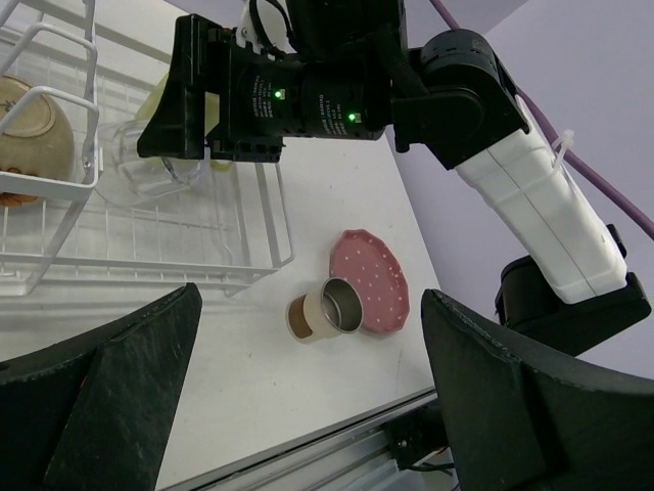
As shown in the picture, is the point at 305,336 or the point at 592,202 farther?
the point at 592,202

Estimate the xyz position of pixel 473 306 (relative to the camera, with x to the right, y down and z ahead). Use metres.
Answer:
(0.335, 0.132, 0.904)

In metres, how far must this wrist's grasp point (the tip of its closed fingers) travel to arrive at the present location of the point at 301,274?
0.473

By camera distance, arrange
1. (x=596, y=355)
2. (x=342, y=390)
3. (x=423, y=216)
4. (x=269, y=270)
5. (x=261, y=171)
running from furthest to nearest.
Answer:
(x=423, y=216) > (x=596, y=355) > (x=261, y=171) > (x=342, y=390) > (x=269, y=270)

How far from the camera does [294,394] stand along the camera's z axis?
1.716 feet

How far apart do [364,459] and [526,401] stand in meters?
0.557

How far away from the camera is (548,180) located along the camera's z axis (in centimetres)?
27.2

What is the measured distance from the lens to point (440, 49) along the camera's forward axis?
0.820ft

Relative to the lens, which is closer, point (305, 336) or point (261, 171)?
point (305, 336)

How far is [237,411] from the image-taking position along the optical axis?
1.503ft

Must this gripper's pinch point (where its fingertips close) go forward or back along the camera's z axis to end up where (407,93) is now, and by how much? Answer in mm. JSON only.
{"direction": "forward", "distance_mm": 88}

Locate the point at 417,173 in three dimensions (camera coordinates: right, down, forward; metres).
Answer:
(0.235, -0.191, 1.022)

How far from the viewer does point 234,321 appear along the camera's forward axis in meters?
0.504

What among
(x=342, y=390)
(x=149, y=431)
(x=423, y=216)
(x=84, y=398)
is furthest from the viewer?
(x=423, y=216)

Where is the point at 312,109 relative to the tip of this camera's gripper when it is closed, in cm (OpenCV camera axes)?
(-0.3, -11.3, 12.6)

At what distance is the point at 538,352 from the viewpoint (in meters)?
0.086

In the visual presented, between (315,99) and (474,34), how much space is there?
116 mm

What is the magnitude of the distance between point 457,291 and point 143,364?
2.960 feet

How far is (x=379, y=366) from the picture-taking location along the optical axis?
0.660 m

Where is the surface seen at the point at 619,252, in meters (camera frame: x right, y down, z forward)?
(0.261, 0.004, 0.350)

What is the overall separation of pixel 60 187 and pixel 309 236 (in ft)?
1.623

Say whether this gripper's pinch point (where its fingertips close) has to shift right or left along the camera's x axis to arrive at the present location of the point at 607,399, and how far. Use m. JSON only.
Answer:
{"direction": "right", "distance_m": 0.042}

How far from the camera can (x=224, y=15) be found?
0.703 meters

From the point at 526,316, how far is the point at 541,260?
75 millimetres

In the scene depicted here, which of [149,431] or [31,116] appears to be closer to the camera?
[149,431]

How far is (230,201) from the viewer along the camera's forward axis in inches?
22.79

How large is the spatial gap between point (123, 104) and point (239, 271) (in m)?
0.285
